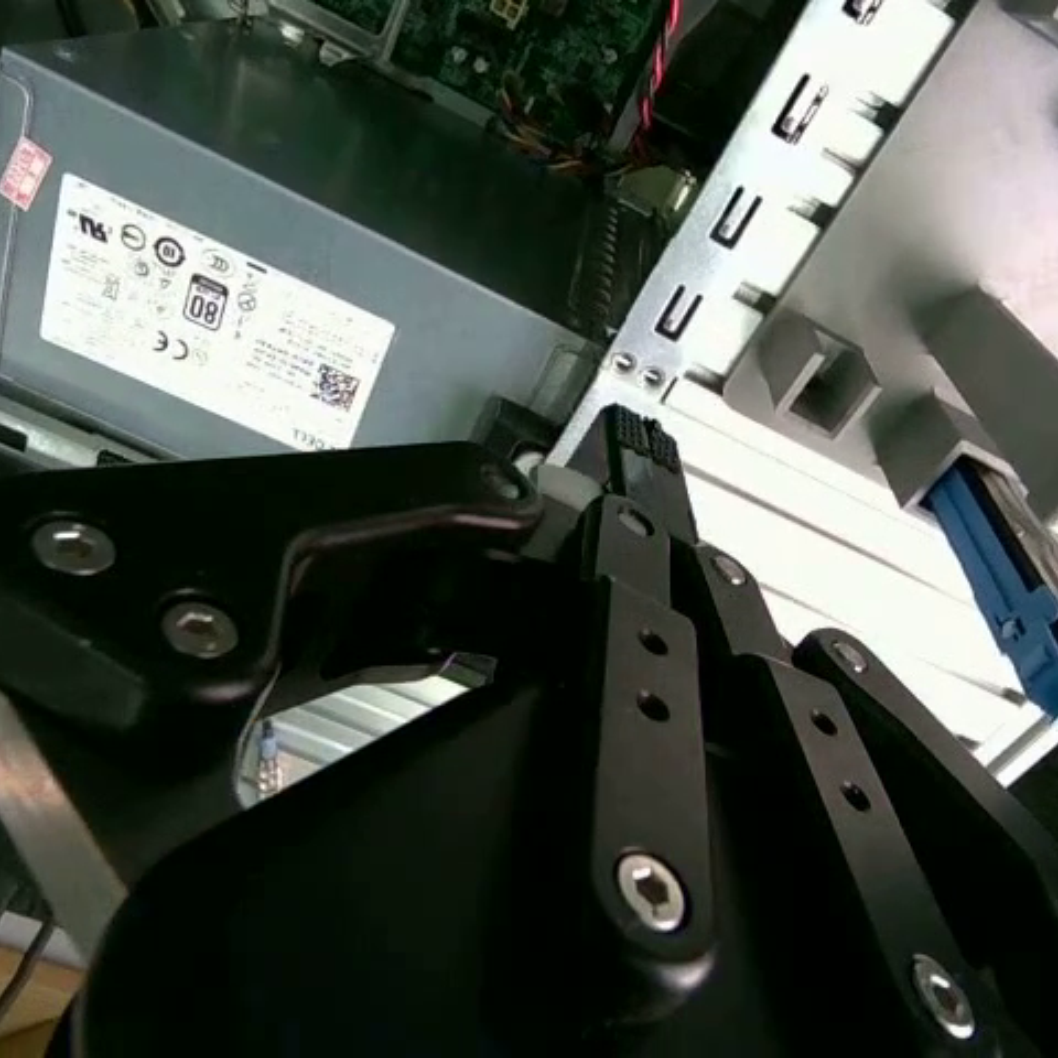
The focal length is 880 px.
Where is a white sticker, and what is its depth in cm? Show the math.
Location: (148, 298)
Endpoints: (52, 254), (369, 391)
Apparent span = √((369 - 52)² + (391 - 254)²) = 345 px
Actual span ≈ 7.7 cm
Depth = focal length × actual span / apparent span = 880 × 7.7 / 345 = 19.6 cm
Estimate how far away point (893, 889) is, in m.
0.074
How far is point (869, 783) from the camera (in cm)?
8.9
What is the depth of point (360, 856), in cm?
6.5
